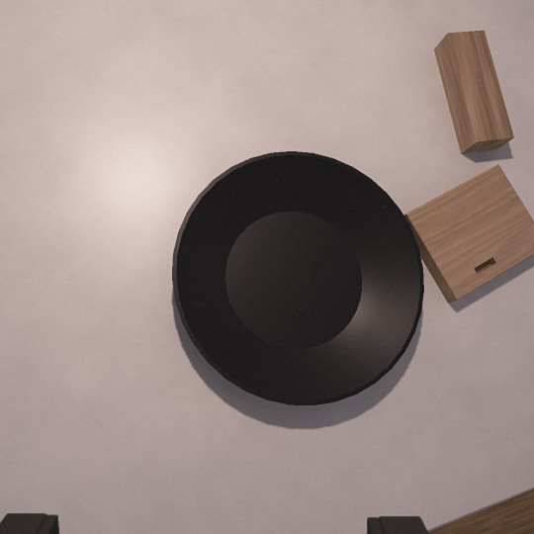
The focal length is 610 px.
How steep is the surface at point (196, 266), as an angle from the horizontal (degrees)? Approximately 33°
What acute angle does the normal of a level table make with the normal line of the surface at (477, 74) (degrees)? Approximately 0°
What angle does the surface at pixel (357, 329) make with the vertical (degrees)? Approximately 66°
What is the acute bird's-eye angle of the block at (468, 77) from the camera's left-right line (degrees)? Approximately 79°
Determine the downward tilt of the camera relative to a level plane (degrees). Approximately 73°
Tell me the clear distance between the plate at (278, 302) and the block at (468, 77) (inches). Approximately 3 inches
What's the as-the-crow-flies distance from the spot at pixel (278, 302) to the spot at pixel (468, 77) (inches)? Approximately 9 inches
